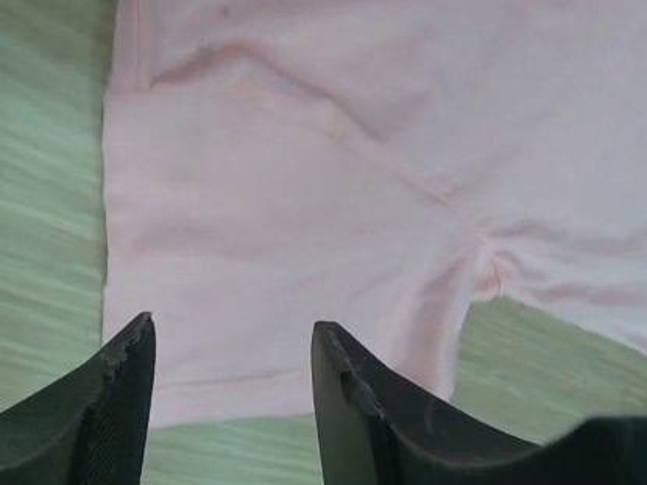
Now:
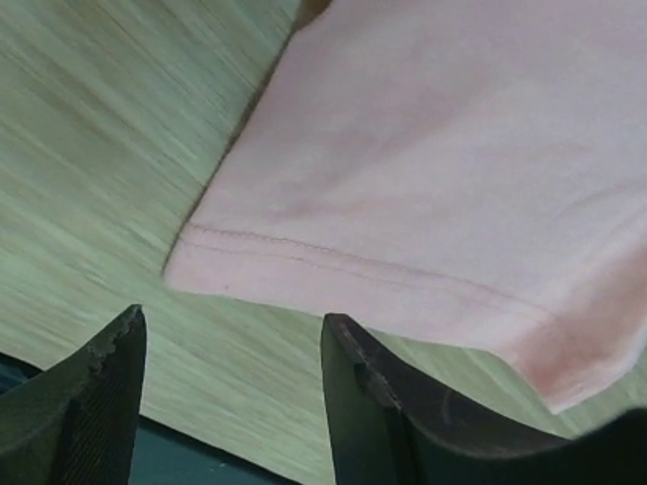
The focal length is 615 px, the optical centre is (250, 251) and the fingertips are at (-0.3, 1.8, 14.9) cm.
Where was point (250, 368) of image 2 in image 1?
[196, 467]
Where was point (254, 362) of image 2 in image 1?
[196, 462]
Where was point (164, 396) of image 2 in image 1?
out of view
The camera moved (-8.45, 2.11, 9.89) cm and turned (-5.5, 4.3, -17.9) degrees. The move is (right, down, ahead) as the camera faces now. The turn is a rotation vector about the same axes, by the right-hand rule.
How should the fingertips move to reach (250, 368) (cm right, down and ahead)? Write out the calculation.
In image 1: (196, 467)
Lens distortion: small
With the camera's turn undone = (196, 467) rotated by (5.5, -4.3, 17.9) degrees = (98, 372)
Parallax in x = 98 - 250 = -152 px
Pixels from centre = 98 - 250 = -152 px
Depth = (focal length · move right - pixels from centre · move ahead) / parallax = (615 · (-8.45) - (-152) · 9.89) / (-152) = (-5196.75 - (-1503.28)) / (-152) = -3693.47 / (-152) = 24.3 cm
Right of the camera = (x - centre x) · depth / focal length = (250 - 250) · 24.3 / 615 = 0.0 cm
Down from the camera = (y - centre y) · depth / focal length = (368 - 251) · 24.3 / 615 = 4.6 cm
From the fingertips = (right, down, depth) - fingertips = (0.0, 4.6, 24.3) - (-0.3, 1.8, 14.9) = (0.3, 2.8, 9.4) cm
Would the fingertips close on that exact spot? no
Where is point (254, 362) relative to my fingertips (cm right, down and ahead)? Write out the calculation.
In image 1: (196, 462)
Lens distortion: small
With the camera's turn undone = (196, 462) rotated by (5.5, -4.3, 17.9) degrees = (99, 368)
Parallax in x = 99 - 254 = -155 px
Pixels from centre = 99 - 250 = -151 px
Depth = (focal length · move right - pixels from centre · move ahead) / parallax = (615 · (-8.45) - (-151) · 9.89) / (-155) = (-5196.75 - (-1493.39)) / (-155) = -3703.36 / (-155) = 23.9 cm
Right of the camera = (x - centre x) · depth / focal length = (254 - 250) · 23.9 / 615 = 0.2 cm
Down from the camera = (y - centre y) · depth / focal length = (362 - 251) · 23.9 / 615 = 4.3 cm
From the fingertips = (right, down, depth) - fingertips = (0.2, 4.3, 23.9) - (-0.3, 1.8, 14.9) = (0.5, 2.5, 9.0) cm
Would the fingertips close on that exact spot? no
